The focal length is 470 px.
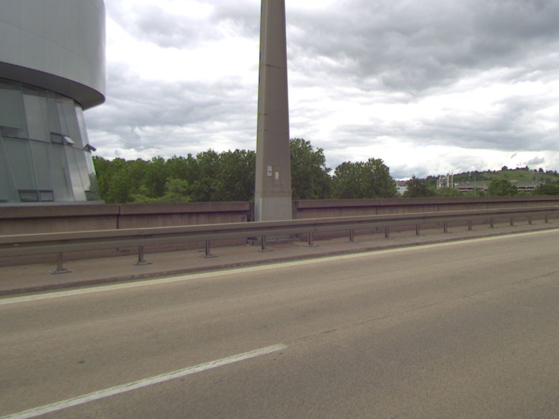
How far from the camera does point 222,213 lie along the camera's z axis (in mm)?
10662

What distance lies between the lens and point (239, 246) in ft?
34.7

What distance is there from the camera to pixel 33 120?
94.1 feet

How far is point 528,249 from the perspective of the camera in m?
10.5

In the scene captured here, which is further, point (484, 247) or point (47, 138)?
point (47, 138)

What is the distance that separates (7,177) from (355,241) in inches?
886

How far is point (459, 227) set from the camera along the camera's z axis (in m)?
14.8

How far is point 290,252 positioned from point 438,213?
5616mm

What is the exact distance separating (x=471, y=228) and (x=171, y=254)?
9734 mm

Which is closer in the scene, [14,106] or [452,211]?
[452,211]

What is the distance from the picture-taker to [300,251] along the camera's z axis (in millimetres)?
9852

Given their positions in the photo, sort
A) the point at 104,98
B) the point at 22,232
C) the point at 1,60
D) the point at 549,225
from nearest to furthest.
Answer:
the point at 22,232 → the point at 549,225 → the point at 1,60 → the point at 104,98

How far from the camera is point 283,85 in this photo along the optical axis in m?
11.4

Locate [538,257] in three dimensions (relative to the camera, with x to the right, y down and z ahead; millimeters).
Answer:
(5322, 959, 9416)

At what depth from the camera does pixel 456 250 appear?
10429 mm

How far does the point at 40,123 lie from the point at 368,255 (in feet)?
86.4

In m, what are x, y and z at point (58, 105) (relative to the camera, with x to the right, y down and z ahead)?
(-14.66, -6.70, 31.48)

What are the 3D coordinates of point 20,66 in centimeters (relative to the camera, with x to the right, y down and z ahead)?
(-1432, -765, 2626)

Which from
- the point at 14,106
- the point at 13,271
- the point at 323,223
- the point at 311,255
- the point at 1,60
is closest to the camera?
the point at 13,271

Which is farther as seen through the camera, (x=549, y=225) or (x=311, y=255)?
(x=549, y=225)

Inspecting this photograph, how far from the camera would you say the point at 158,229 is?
836cm

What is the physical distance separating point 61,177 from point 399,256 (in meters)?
26.6

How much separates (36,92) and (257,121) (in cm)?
2379
